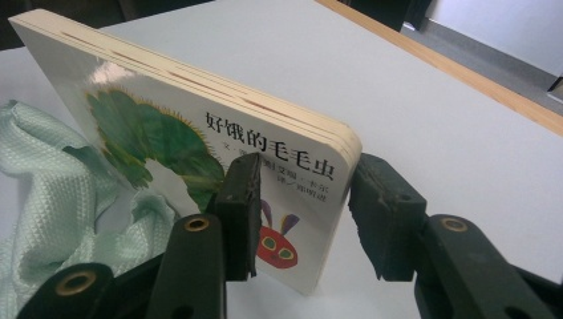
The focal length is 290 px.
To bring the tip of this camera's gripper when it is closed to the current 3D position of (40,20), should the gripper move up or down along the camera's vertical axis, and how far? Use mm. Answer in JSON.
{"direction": "up", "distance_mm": 71}

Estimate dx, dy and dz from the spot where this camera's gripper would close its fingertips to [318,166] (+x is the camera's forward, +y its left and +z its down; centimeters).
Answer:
(-2.4, -0.2, -0.4)

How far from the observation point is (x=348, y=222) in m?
0.209

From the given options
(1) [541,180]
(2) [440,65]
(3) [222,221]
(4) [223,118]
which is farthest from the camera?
(2) [440,65]

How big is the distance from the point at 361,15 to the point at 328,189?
43.5 cm

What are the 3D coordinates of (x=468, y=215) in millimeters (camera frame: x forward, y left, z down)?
(212, -138, 42)

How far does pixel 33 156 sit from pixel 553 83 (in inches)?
83.94

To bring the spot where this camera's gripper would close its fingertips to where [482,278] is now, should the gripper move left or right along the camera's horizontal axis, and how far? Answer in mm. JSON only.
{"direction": "right", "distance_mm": 28}

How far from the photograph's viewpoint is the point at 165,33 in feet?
1.314

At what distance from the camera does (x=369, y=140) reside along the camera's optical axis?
263 millimetres

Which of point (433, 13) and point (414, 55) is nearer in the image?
point (414, 55)

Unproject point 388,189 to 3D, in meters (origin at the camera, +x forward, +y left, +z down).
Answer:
(0.076, -0.028, 0.008)

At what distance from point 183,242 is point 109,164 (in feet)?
0.623

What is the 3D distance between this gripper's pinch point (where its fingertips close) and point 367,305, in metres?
0.110

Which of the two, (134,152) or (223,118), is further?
(134,152)

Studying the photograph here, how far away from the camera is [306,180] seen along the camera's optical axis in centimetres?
9.5

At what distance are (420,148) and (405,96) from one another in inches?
2.99

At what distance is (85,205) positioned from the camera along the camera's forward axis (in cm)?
20.1

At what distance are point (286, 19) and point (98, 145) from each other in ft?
1.083

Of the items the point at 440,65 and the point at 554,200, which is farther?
the point at 440,65

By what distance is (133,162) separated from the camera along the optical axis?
0.628 ft

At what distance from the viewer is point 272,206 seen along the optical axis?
124 millimetres

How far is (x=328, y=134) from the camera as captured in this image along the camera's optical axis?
8.4cm

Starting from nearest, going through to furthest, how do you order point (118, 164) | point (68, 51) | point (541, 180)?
point (68, 51) → point (118, 164) → point (541, 180)

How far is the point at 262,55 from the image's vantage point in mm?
360

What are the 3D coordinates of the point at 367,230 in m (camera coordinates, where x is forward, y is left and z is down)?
(0.085, -0.025, 0.021)

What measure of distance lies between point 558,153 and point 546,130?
31mm
